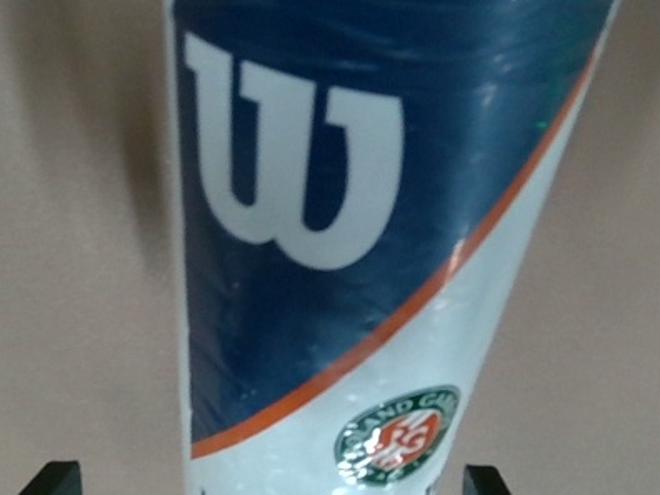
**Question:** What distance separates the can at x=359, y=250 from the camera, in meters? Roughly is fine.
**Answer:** 0.10

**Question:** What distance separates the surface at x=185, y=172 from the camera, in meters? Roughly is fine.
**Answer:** 0.11

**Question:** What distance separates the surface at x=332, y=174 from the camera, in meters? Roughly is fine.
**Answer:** 0.09

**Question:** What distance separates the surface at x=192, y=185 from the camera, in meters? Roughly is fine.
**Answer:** 0.11

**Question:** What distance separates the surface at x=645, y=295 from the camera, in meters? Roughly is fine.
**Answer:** 0.20

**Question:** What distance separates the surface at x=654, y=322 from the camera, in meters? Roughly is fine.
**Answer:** 0.21

